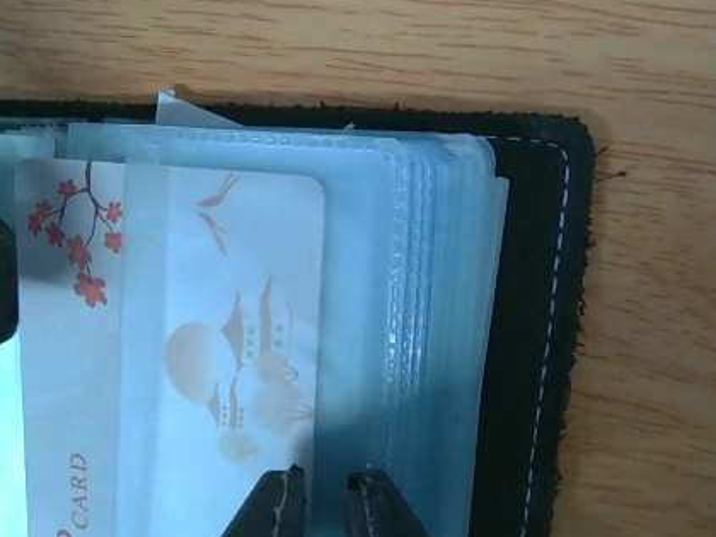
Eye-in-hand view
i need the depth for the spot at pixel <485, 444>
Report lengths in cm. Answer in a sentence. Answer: The depth is 9.5cm.
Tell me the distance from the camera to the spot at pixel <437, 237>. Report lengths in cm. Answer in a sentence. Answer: That's 8.6cm.
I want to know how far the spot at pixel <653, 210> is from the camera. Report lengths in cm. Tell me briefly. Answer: Roughly 8.9cm.
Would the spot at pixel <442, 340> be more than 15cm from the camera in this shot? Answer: No.
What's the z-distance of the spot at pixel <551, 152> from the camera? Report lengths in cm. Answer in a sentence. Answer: I'd estimate 8.9cm.
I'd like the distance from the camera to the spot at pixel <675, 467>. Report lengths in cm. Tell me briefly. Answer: 9.2cm, roughly.
